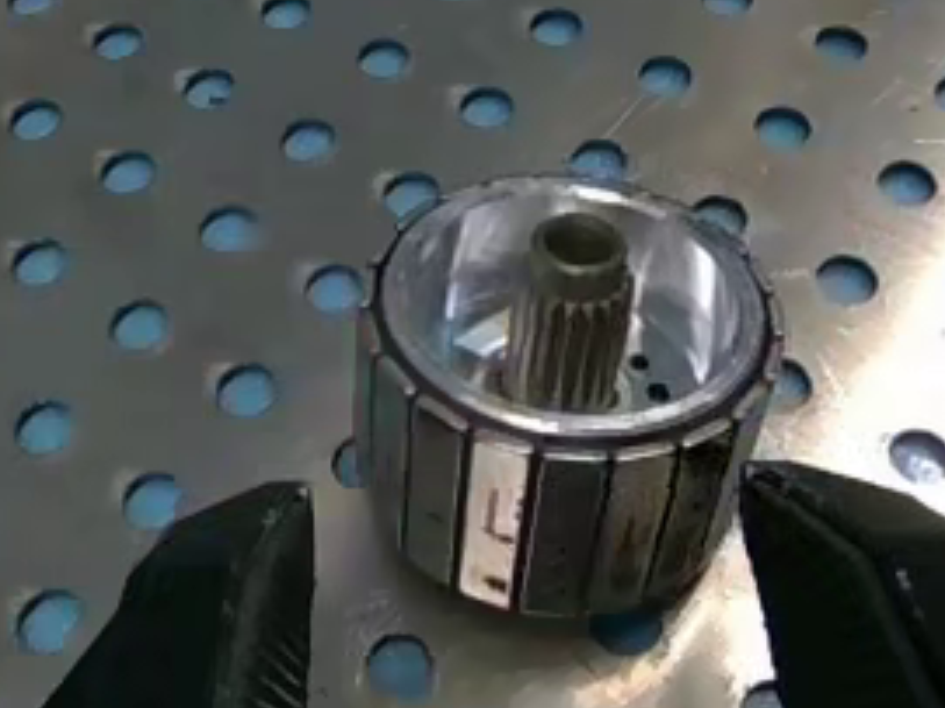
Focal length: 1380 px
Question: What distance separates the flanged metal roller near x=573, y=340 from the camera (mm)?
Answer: 111

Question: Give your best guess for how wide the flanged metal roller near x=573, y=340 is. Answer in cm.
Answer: 3.4

